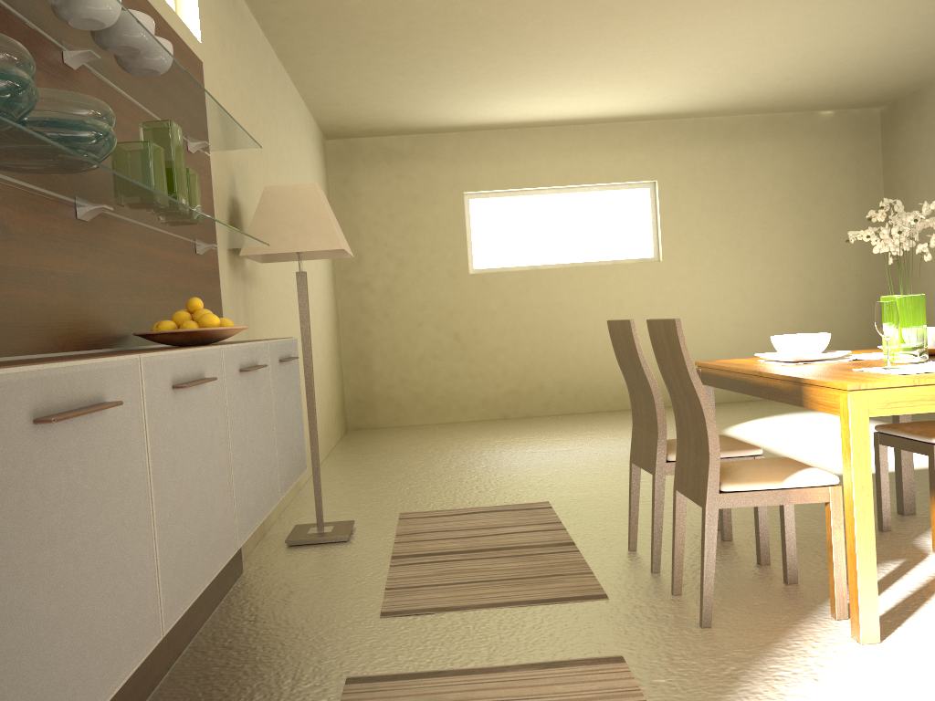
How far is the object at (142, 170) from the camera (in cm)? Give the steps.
Opposite edges: (112, 154), (166, 182)
True size ≈ 16.6 cm
Apparent size = √((166 - 112)² + (182 - 154)²) = 61 px
Focal length ≈ 810 px
Depth = focal length · true size / apparent size = 810 · 16.6 / 61 = 220.4 cm
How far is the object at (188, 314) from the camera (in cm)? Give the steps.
Opposite edges: (152, 327), (232, 321)
True size ≈ 24.3 cm
Apparent size = √((232 - 152)² + (327 - 321)²) = 80 px
Depth = focal length · true size / apparent size = 810 · 24.3 / 80 = 246.0 cm
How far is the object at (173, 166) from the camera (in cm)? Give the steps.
Opposite edges: (170, 120), (177, 200)
True size ≈ 23.8 cm
Apparent size = √((177 - 170)² + (200 - 120)²) = 80 px
Depth = focal length · true size / apparent size = 810 · 23.8 / 80 = 241.0 cm
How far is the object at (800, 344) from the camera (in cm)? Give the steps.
Opposite edges: (771, 342), (830, 340)
True size ≈ 24.5 cm
Apparent size = √((830 - 771)² + (342 - 340)²) = 59 px
Depth = focal length · true size / apparent size = 810 · 24.5 / 59 = 336.4 cm
